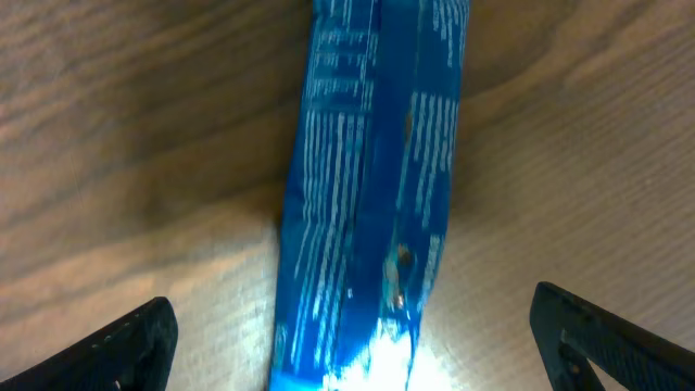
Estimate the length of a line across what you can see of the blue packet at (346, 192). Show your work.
Actual span ≈ 5.5 cm
Endpoints: (287, 187), (449, 203)
Apparent span = √((449 - 287)² + (203 - 187)²) = 163 px
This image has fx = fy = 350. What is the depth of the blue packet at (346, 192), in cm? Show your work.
Distance = focal length · actual span / apparent span = 350 · 5.5 / 163 = 11.8 cm
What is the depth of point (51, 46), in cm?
12.4
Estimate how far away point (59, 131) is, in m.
0.127
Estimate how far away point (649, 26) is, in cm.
15.1
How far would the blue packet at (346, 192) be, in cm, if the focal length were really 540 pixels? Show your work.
Distance = focal length · actual span / apparent span = 540 · 5.5 / 163 = 18.2 cm
